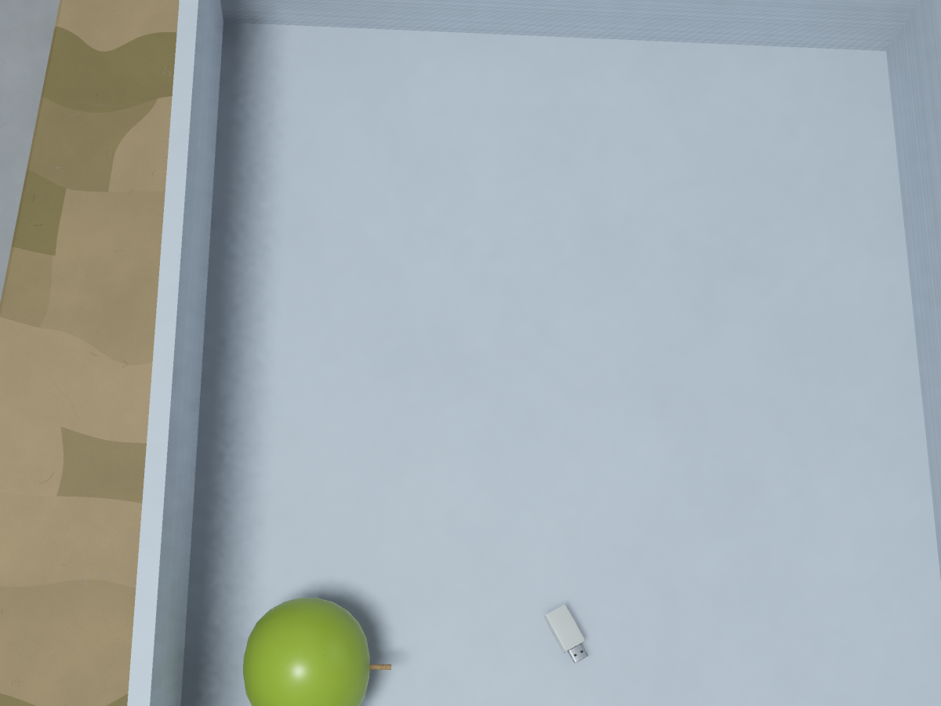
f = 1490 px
**How far into the scene is the plug at pixel (567, 633), counting from the camera? Answer in a sentence.**
The plug at pixel (567, 633) has a depth from the camera of 73.6 cm.

**Compute the norm of the vector from pixel (300, 45) to the plug at pixel (567, 633). Answer in a sentence.**
The distance separating pixel (300, 45) and the plug at pixel (567, 633) is roughly 35.7 cm.

**Please verify whether the lens is less than 110 cm from pixel (276, 303).**
yes

**Looking at this photo, what's the depth of pixel (733, 702)? Answer in a sentence.**
The camera's distance to pixel (733, 702) comes out to 74.0 cm.

**Report the point-to-point distance between pixel (270, 241) and pixel (733, 702). Answer in a sentence.**
The distance separating pixel (270, 241) and pixel (733, 702) is roughly 33.7 cm.

**need distance pixel (579, 600) to pixel (836, 573)
Answer in a sentence.**
The Euclidean distance from pixel (579, 600) to pixel (836, 573) measures 13.4 cm.

**For this image, determine the depth of pixel (836, 573). Answer in a sentence.**
The scene depth at pixel (836, 573) is 76.5 cm.

**Pixel (270, 241) — depth? Answer in a sentence.**
The range from the camera to pixel (270, 241) is 80.0 cm.

